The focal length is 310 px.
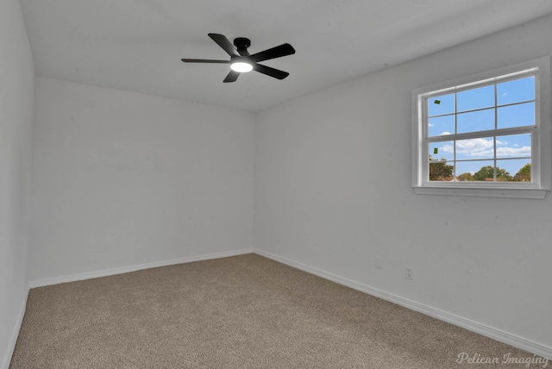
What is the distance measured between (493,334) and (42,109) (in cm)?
510

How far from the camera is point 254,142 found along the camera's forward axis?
211 inches

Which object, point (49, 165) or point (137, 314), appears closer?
point (137, 314)

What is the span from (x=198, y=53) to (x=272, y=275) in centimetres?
278

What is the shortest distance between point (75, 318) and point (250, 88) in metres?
3.15

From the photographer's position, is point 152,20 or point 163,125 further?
point 163,125

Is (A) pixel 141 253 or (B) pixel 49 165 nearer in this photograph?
(B) pixel 49 165

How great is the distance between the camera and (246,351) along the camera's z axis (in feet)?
7.27

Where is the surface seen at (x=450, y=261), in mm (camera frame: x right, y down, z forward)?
(1559, 689, 2725)

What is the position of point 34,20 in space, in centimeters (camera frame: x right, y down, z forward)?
(-188, -128, 238)

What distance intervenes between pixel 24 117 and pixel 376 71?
3.44 m

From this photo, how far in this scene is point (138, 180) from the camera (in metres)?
4.27

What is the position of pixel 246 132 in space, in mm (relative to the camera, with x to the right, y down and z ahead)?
(-517, -906, 5301)

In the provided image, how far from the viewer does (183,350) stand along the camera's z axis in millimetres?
2219

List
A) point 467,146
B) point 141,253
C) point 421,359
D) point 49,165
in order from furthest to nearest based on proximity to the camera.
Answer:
1. point 141,253
2. point 49,165
3. point 467,146
4. point 421,359

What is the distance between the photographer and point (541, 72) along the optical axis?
88.5 inches

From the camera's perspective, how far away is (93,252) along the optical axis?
392 centimetres

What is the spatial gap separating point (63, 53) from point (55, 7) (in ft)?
2.92

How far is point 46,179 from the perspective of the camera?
11.9ft

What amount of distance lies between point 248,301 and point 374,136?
223 cm

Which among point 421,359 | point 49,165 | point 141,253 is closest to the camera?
point 421,359

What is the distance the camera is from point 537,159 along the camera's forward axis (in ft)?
7.48

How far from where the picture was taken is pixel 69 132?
12.4ft
